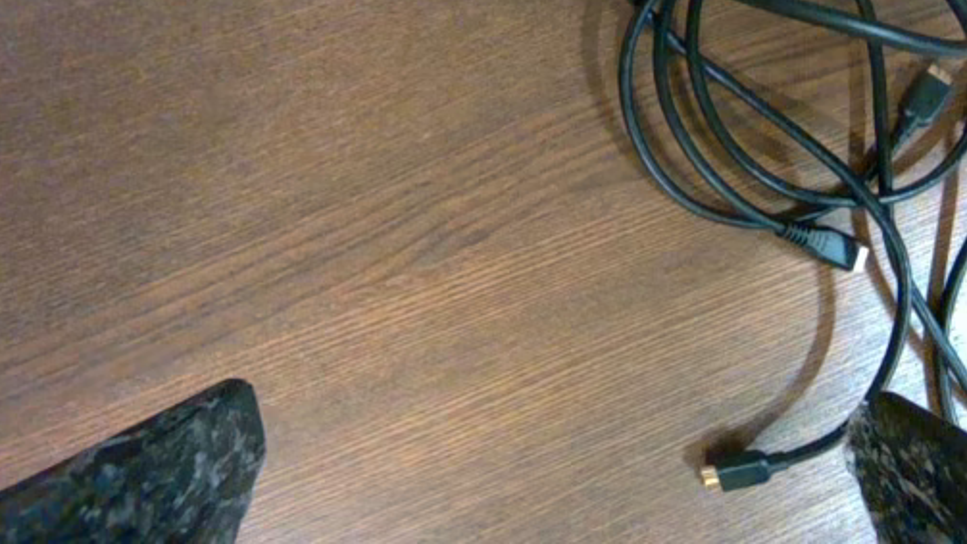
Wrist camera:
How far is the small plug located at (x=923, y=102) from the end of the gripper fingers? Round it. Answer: 10 in away.
